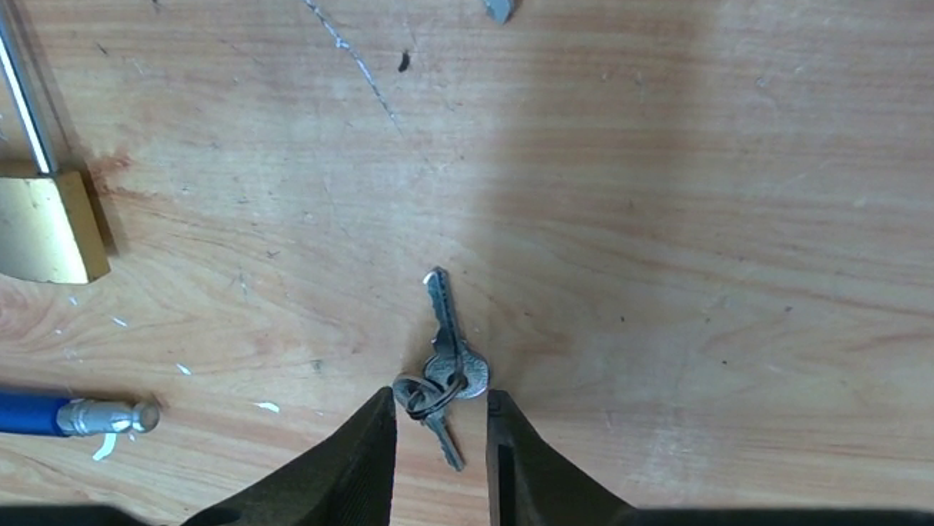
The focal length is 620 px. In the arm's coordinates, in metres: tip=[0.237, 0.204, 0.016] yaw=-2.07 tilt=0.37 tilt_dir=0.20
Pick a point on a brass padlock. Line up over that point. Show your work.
Brass padlock: at (27, 216)
Spot straight below the gripper: (445, 402)
Gap right in the image ~ -0.093 m
Gap up in the image ~ 0.044 m
Image right, in the arm's axes = (cos(yaw), sin(yaw)) = (cos(-2.07), sin(-2.07)) = (-0.479, -0.878)
Image up, in the arm's axes = (-sin(yaw), cos(yaw)) = (0.878, -0.479)
Move = gap right * image right + gap up * image up = -0.093 * (-0.479, -0.878) + 0.044 * (0.878, -0.479) = (0.083, 0.061) m
New position = tip + move = (0.237, 0.204) + (0.083, 0.061) = (0.320, 0.265) m
Length of the move = sqrt(0.083**2 + 0.061**2) = 0.103 m
Already lined up (within 0.02 m)? 0.103 >= 0.02, so no
